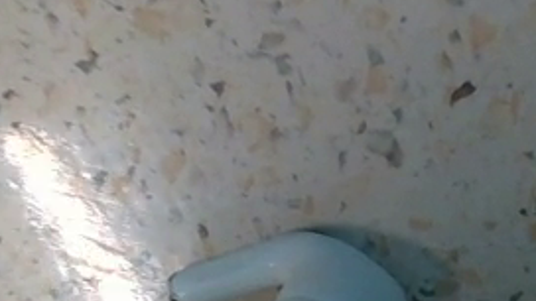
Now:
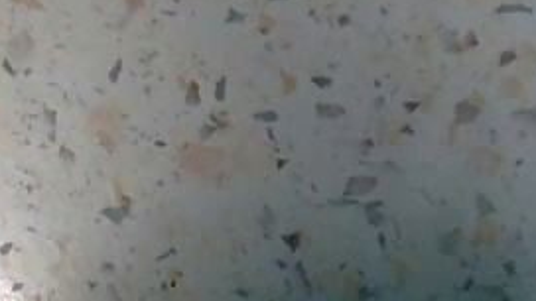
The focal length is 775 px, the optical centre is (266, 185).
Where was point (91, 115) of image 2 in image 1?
out of view
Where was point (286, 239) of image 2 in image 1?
[213, 86]
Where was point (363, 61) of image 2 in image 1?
out of view
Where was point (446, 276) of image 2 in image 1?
[343, 120]
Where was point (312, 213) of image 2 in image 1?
[233, 64]
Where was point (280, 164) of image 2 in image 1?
[209, 23]
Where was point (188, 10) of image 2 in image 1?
out of view
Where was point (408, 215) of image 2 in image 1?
[311, 66]
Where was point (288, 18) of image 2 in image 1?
out of view
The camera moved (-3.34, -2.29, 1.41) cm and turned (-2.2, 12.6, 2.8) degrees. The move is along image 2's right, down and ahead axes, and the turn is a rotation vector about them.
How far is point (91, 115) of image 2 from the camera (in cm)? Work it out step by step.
Match in image 1: out of view, so can't triangulate
Depth ≈ 8.7 cm
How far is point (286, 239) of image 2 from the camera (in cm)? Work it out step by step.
Match in image 1: (213, 86)
Lens distortion: small
Corrected for the turn = (213, 86) rotated by (2.2, -12.6, -2.8) degrees = (30, 58)
Disparity in x = 30 - 286 = -256 px
Pixels from centre = 30 - 266 = -236 px
Depth = (focal length × move right - pixels from centre × move ahead) / disparity = (775 × (-3.34) - (-236) × 1.41) / (-256) = (-2588.5 - (-332.76)) / (-256) = -2255.74 / (-256) = 8.8 cm
